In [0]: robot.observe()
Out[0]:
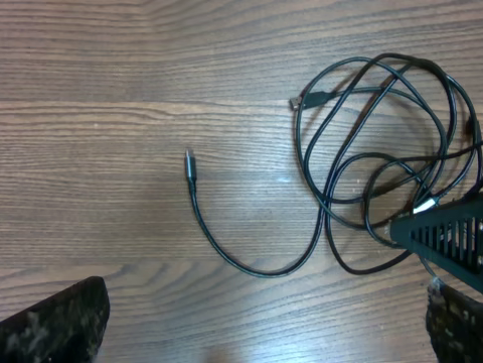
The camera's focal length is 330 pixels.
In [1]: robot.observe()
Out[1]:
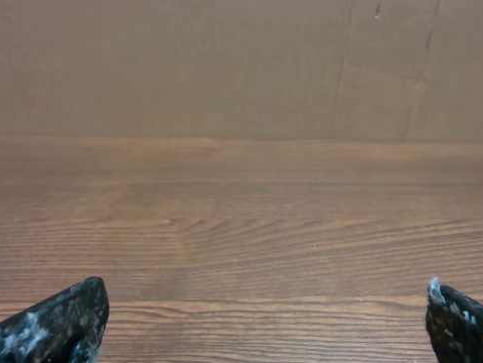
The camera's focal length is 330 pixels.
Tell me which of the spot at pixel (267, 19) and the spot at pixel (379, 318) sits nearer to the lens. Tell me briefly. The spot at pixel (379, 318) sits closer.
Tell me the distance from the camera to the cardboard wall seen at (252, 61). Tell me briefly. That's 0.556 m.
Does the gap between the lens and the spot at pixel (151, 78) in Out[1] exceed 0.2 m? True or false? True.
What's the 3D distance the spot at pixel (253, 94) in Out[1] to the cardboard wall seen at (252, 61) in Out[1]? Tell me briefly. My estimate is 0.057 m.
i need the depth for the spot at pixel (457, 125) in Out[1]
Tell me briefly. Depth: 0.595 m.
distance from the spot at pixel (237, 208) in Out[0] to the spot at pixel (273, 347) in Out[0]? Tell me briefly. About 0.152 m.
